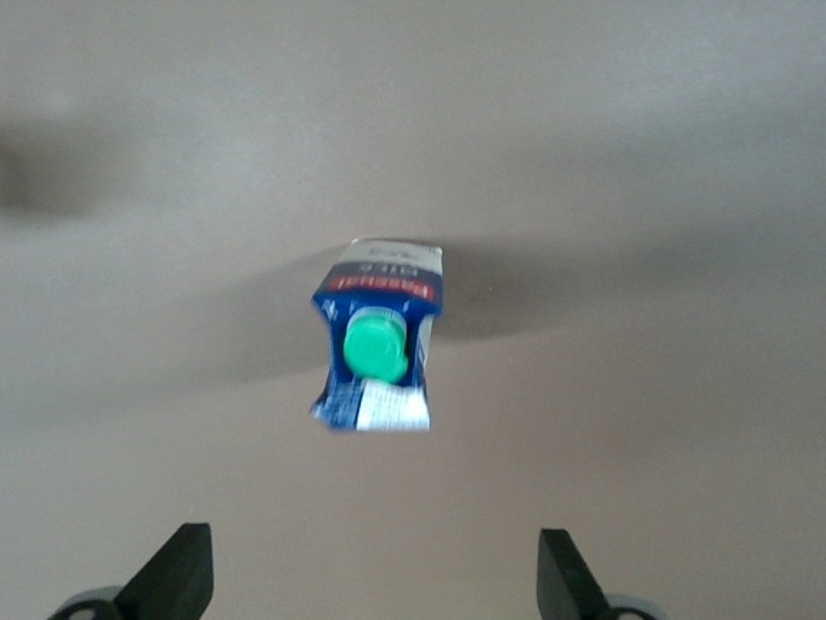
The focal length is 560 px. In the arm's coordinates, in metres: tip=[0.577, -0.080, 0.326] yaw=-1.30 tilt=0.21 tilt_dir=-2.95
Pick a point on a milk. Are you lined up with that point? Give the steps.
Milk: pixel (374, 354)
Where the gripper would land: (394, 398)
Offset right in the image ≈ -0.010 m
Offset up in the image ≈ 0.025 m
Image right, in the arm's axes = (cos(yaw), sin(yaw)) = (cos(-1.30), sin(-1.30)) = (0.267, -0.964)
Image up, in the arm's axes = (-sin(yaw), cos(yaw)) = (0.964, 0.267)
Move = offset right × image right + offset up × image up = -0.010 × (0.267, -0.964) + 0.025 × (0.964, 0.267) = (0.021, 0.016) m
New position = tip + move = (0.577, -0.080) + (0.021, 0.016) = (0.598, -0.064) m
Distance to move = √(0.021² + 0.016²) = 0.026 m
Lined up (within 0.02 m)? 0.026 ≥ 0.02, so no
